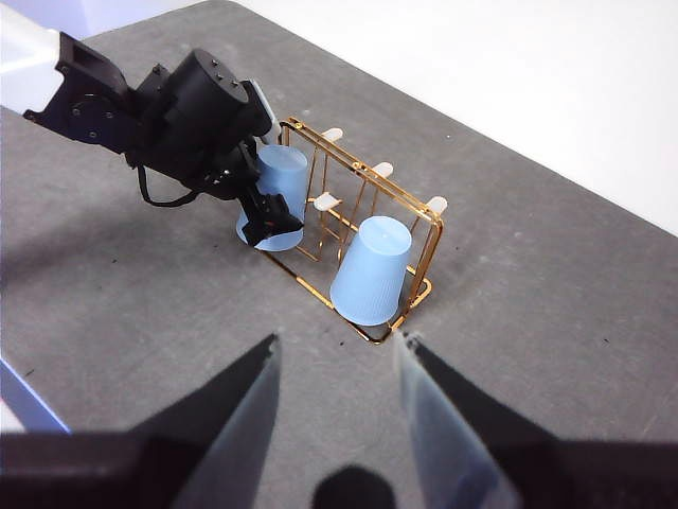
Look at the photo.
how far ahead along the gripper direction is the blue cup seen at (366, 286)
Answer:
About 33.5 centimetres.
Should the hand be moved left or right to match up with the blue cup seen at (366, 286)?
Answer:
right
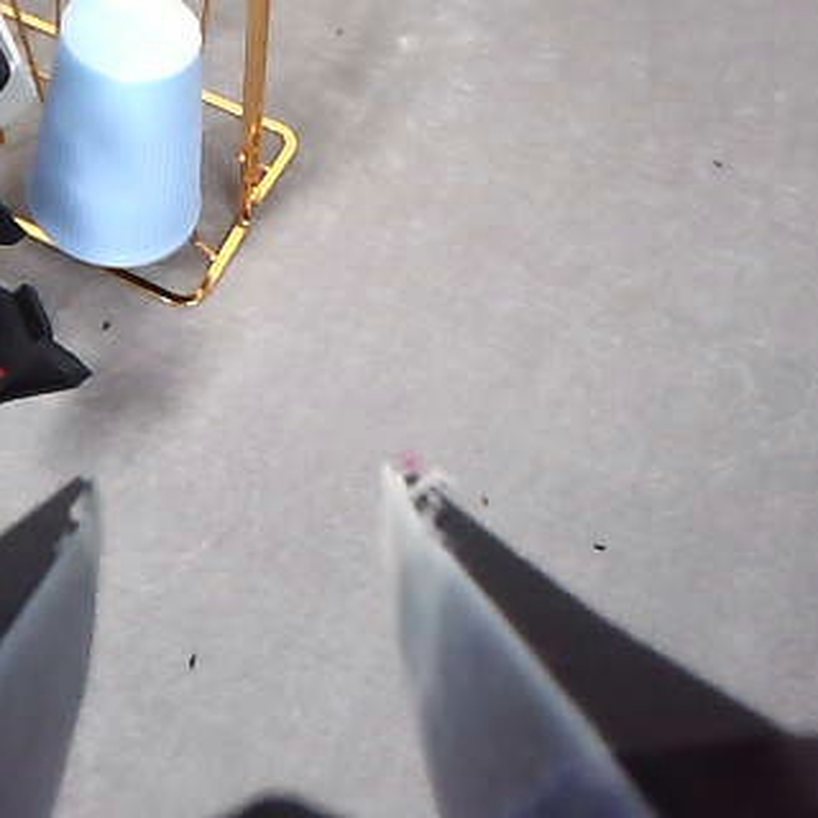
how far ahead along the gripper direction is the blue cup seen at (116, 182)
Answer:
About 34.8 centimetres.
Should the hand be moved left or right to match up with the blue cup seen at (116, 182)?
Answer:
left
